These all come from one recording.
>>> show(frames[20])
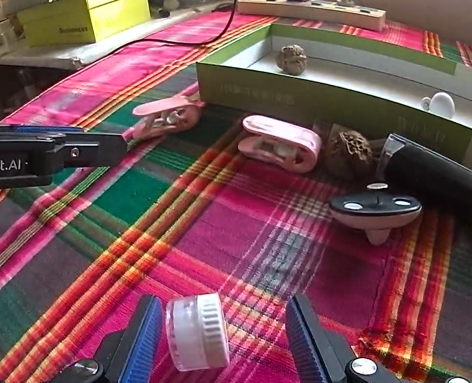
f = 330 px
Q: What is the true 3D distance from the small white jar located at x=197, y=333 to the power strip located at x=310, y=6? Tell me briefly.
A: Roughly 0.537 m.
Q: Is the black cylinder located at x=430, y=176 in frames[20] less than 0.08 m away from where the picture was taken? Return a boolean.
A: false
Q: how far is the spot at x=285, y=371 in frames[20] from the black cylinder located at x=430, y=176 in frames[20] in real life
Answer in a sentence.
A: They're about 0.126 m apart.
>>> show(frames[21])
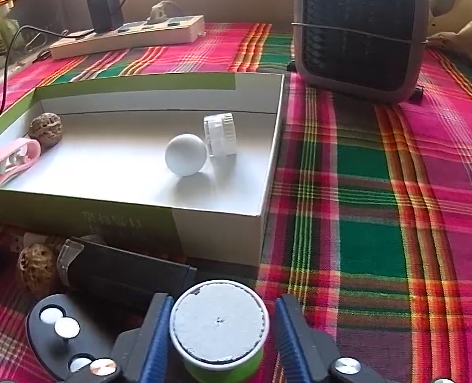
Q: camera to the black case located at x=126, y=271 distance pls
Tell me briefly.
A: 0.128 m, roughly.
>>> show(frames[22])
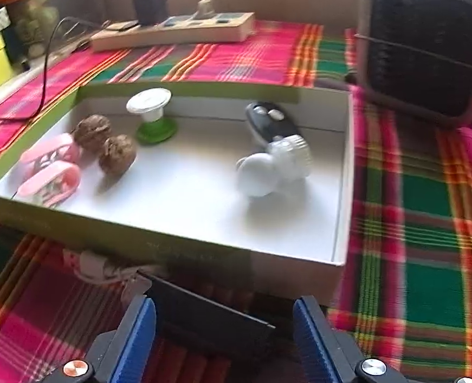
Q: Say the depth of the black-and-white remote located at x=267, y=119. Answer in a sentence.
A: It's 0.221 m away.
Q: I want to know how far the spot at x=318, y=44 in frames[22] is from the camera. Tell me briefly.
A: Depth: 0.405 m.
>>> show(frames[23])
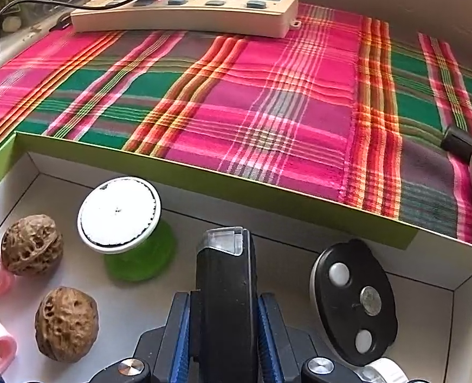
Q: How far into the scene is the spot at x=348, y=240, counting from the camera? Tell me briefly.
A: 0.123 m.
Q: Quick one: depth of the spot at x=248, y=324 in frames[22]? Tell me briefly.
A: 0.117 m from the camera.
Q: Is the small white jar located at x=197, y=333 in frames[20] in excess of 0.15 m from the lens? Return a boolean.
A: false
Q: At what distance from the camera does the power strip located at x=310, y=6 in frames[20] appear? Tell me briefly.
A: 0.481 m from the camera.
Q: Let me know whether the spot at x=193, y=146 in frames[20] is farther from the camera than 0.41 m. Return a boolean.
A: false
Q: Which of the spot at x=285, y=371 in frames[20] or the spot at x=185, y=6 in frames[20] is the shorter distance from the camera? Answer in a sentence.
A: It's the spot at x=285, y=371 in frames[20].
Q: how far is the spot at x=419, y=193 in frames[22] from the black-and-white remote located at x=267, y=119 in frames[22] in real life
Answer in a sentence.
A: It comes to 0.113 m.
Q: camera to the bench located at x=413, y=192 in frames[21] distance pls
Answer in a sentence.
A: It's 0.191 m away.
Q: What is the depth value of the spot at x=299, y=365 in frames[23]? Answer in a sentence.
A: The camera is 0.077 m from the spot at x=299, y=365 in frames[23].
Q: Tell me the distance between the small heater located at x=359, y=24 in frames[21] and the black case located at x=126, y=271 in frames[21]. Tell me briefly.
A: Close to 0.249 m.
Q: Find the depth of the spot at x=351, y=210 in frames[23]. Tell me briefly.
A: Looks like 0.114 m.
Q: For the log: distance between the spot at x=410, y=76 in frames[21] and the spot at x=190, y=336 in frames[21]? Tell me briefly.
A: Around 0.260 m.
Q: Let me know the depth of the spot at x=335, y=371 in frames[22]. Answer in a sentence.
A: The depth is 0.072 m.
